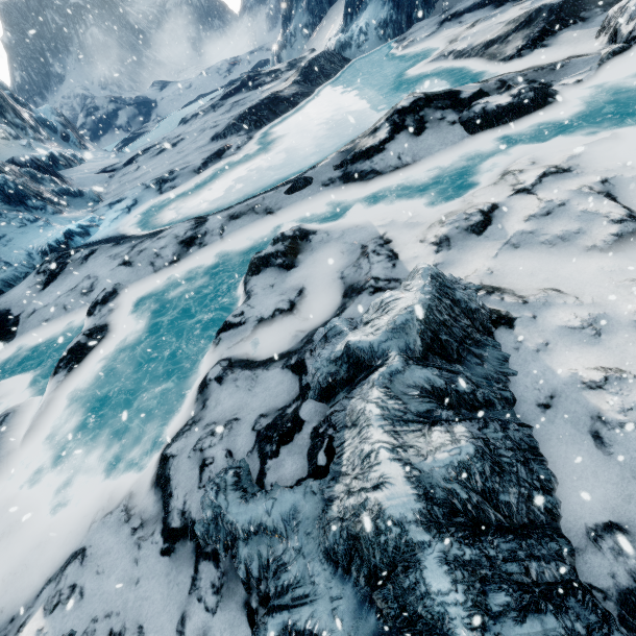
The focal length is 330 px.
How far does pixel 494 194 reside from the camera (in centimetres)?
571

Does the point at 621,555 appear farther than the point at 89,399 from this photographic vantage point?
No

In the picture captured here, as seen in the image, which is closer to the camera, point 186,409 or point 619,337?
point 619,337

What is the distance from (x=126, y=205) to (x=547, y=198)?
1663 centimetres

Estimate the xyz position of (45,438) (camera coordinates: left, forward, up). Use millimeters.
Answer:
(4924, 6014, -2175)

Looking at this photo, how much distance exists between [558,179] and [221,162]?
46.3 feet

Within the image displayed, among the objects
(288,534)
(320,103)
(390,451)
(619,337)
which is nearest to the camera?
(390,451)

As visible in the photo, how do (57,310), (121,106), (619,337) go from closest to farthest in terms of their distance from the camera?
1. (619,337)
2. (57,310)
3. (121,106)

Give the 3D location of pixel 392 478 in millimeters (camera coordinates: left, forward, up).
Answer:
(-482, 2154, -1032)

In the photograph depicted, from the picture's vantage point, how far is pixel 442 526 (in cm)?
204

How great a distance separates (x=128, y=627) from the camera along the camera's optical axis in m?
3.12

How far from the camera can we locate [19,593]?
391cm

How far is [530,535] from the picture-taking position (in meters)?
2.35

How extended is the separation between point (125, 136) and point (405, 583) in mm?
66635

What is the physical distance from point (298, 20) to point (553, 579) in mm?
43905

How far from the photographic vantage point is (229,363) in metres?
5.17

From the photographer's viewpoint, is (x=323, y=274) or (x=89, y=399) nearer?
(x=323, y=274)

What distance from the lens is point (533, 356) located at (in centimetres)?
348

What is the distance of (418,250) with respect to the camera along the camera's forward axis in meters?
5.45

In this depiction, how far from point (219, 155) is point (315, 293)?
13361mm

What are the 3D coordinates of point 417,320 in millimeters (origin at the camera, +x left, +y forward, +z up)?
(-936, 3135, -24)

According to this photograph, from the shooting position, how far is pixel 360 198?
8073 mm

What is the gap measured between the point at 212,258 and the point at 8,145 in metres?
29.0
